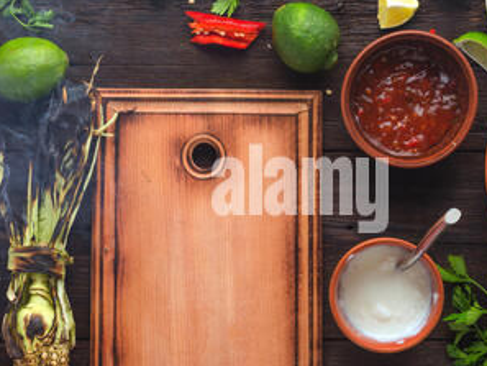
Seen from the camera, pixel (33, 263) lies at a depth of 63.7 cm.
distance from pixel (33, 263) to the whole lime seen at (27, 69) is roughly 14.3 cm
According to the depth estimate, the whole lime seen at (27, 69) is 61.8 cm from the camera.
